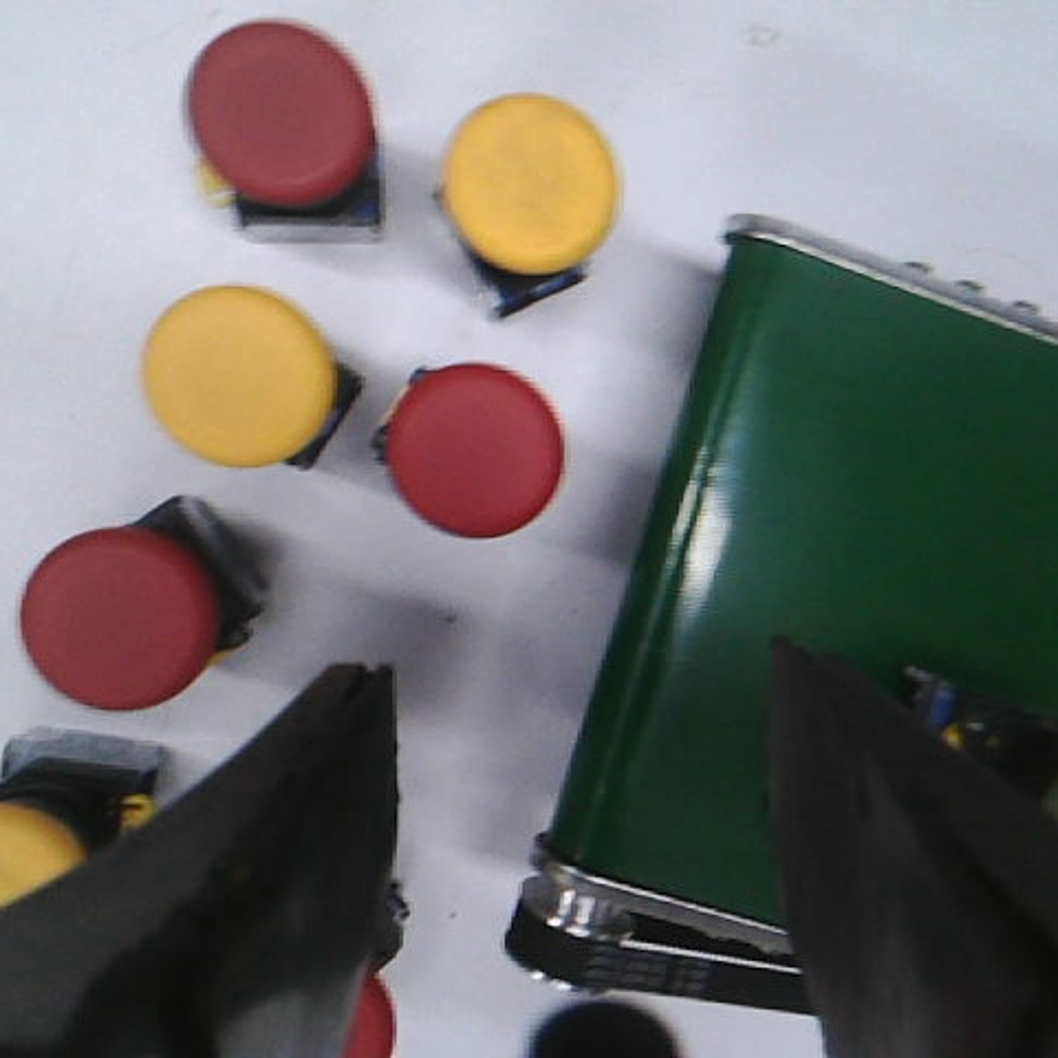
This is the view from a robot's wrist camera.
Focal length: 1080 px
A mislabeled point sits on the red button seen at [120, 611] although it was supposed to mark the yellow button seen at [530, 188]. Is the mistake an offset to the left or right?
left
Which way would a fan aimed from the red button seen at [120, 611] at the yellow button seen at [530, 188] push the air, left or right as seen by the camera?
right
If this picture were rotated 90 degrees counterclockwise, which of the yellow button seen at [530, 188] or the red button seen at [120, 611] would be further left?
the yellow button
